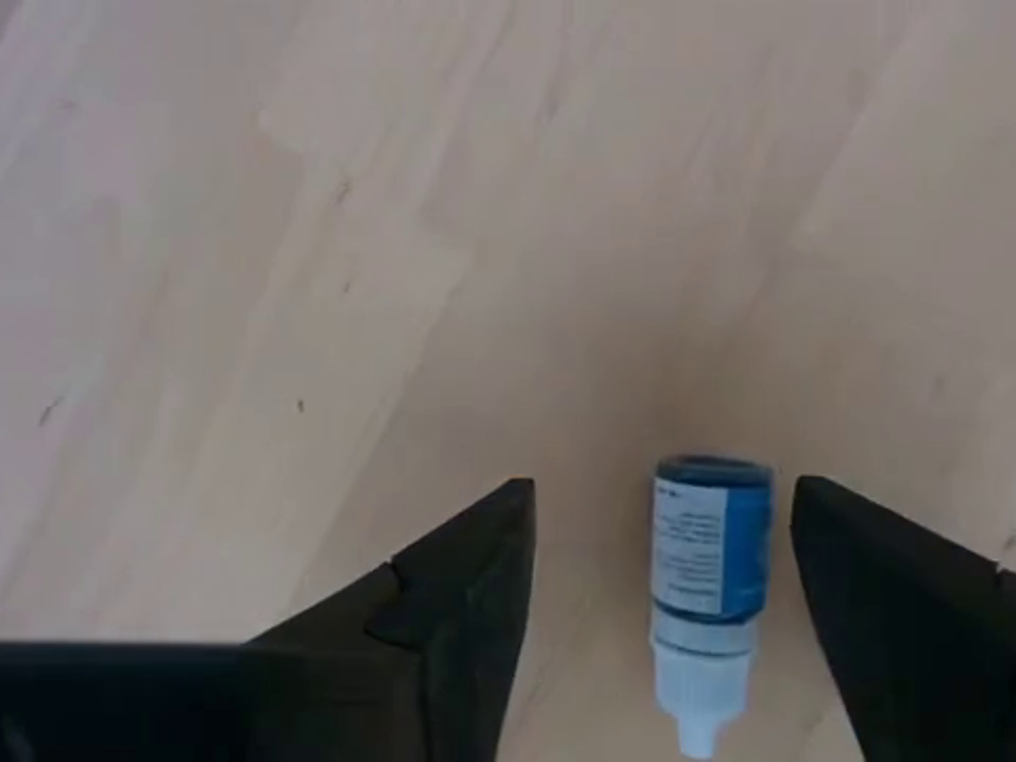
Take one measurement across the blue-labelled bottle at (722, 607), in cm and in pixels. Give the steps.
Real size ≈ 1.6 cm
Edge pixels: (653, 604), (761, 610)
Size in the image = √((761 − 653)² + (610 − 604)²) = 108 px
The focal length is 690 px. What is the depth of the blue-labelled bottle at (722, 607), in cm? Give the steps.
Depth = focal length × real size / size in the image = 690 × 1.6 / 108 = 10.2 cm
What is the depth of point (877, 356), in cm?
12.2
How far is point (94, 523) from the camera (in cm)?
12.2
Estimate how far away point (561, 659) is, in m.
0.122
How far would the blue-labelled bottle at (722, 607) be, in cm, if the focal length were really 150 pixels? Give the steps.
Depth = focal length × real size / size in the image = 150 × 1.6 / 108 = 2.2 cm
